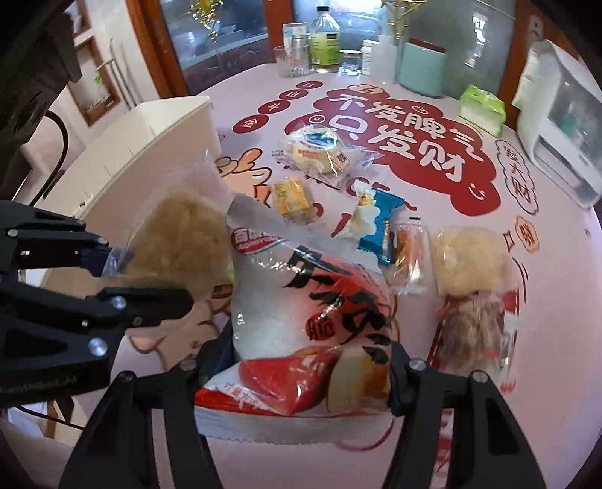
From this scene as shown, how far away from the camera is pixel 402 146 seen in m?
0.260

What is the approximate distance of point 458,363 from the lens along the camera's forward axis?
0.380ft

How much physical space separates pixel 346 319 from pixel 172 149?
23.5cm

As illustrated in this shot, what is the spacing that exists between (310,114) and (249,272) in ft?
1.067

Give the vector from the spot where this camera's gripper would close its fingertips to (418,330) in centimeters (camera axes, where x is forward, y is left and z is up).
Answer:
(2.5, -8.8, -1.8)

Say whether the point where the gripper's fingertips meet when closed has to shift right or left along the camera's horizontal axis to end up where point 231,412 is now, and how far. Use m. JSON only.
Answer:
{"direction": "left", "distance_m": 0.023}

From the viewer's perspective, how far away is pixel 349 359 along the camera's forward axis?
0.212ft

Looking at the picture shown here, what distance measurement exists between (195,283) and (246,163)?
0.647ft

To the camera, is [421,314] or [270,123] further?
[270,123]

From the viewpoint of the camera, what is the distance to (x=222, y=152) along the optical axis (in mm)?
278

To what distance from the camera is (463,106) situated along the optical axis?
0.969 ft

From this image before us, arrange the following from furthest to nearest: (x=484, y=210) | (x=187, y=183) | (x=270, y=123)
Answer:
(x=270, y=123) → (x=484, y=210) → (x=187, y=183)

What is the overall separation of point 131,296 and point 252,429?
0.249 ft

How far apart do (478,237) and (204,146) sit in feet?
0.984

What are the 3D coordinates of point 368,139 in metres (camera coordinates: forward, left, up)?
(0.268, -0.088, 0.159)

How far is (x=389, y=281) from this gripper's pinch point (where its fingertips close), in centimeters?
8.5

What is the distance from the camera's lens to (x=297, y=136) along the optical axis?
217 mm

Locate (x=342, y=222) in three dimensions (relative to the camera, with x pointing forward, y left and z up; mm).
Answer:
(205, -36, 33)

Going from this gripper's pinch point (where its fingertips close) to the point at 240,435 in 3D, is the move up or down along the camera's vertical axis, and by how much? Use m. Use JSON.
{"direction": "down", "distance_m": 0.024}

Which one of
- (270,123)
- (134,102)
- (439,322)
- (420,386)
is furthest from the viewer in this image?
(134,102)

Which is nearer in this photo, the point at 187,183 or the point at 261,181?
the point at 187,183

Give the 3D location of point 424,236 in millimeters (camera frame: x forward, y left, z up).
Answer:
(192, -114, 21)

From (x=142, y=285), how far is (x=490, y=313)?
207 mm

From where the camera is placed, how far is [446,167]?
238 millimetres

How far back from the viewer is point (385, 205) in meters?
0.181

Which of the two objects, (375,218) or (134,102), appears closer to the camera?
(375,218)

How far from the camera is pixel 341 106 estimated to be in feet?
1.058
